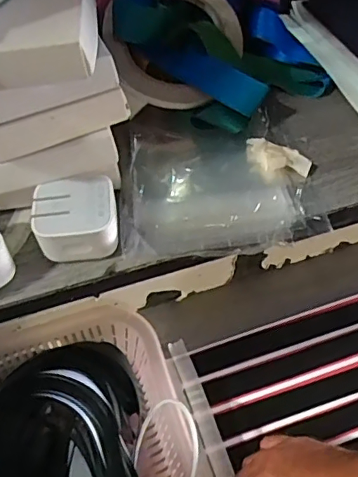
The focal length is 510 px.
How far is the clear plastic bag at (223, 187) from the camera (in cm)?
32.7
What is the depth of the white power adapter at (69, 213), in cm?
29.5
